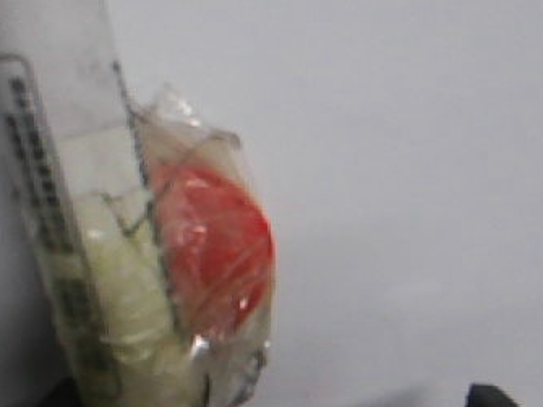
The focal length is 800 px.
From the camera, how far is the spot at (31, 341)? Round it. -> Around 12 centimeters.
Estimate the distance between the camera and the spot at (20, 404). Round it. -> Around 12 centimeters.
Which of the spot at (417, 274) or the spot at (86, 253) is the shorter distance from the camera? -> The spot at (86, 253).
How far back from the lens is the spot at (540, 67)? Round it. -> Around 12 centimeters.
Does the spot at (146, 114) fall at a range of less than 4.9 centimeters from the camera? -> Nope.
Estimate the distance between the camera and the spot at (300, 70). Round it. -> Around 12 centimeters.
